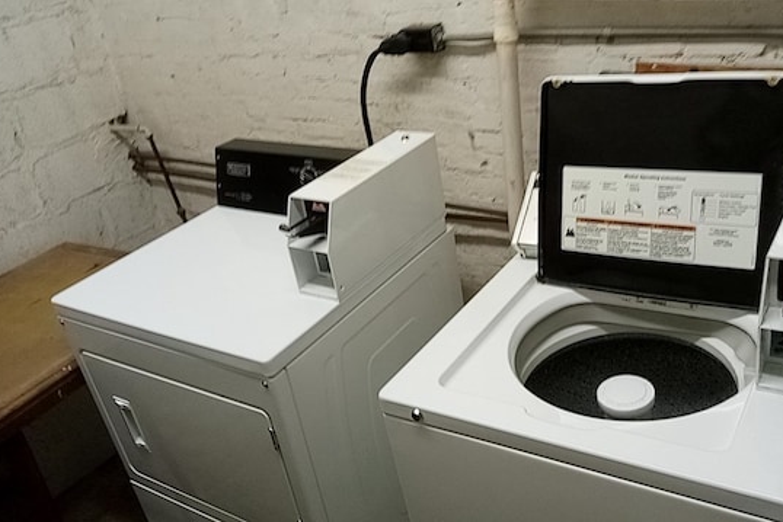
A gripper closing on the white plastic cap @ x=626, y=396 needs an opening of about 0.3 ft.
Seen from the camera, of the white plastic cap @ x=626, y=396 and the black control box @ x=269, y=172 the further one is the black control box.
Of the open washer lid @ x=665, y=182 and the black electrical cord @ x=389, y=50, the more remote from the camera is the black electrical cord.
